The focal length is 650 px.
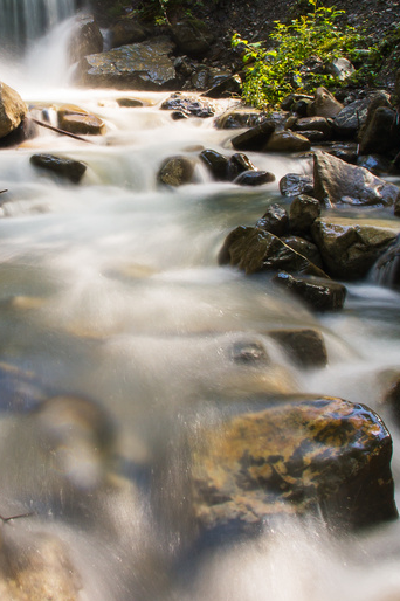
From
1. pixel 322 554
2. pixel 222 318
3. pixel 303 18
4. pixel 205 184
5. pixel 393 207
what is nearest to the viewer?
pixel 322 554

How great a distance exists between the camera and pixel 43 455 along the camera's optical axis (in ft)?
9.24

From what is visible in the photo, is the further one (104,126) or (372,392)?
(104,126)

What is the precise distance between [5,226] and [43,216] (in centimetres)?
39

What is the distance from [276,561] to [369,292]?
219 cm

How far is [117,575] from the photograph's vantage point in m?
2.41

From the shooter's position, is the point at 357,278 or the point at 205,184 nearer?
the point at 357,278

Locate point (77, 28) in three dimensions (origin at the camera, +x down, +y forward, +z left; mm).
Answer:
(-4303, 9719, 1919)

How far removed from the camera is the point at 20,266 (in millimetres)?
4408

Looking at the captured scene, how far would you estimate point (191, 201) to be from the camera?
18.8ft

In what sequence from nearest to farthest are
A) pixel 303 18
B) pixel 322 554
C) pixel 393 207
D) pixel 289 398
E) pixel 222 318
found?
pixel 322 554 < pixel 289 398 < pixel 222 318 < pixel 393 207 < pixel 303 18

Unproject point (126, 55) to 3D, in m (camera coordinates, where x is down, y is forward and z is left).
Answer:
(-3.81, 9.68, 1.12)

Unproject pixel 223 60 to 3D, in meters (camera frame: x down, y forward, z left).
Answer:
(-3.79, 9.96, -0.39)

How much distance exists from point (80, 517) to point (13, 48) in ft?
29.3

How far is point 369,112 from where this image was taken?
257 inches

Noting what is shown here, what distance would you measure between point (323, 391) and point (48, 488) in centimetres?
137

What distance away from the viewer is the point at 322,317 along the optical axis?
12.9 ft

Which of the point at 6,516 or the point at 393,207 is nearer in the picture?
the point at 6,516

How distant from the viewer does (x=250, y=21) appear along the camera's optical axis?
10.00m

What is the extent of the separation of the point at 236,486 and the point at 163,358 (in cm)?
96

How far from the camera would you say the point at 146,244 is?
4.93 metres

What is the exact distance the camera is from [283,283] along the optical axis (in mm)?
4107

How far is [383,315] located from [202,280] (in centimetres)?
111
